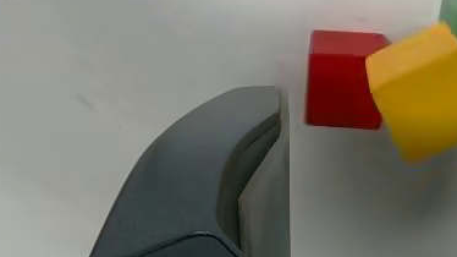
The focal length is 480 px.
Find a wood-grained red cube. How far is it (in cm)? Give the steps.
Position in the image: (339, 102)
Endpoints: (343, 126), (350, 32)
Apparent size = √((350 − 343)² + (126 − 32)²) = 94 px
Real size ≈ 5.0 cm
Distance = focal length × real size / apparent size = 480 × 5.0 / 94 = 25.5 cm
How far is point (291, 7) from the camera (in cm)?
25.6
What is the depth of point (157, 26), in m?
0.270
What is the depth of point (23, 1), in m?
0.271
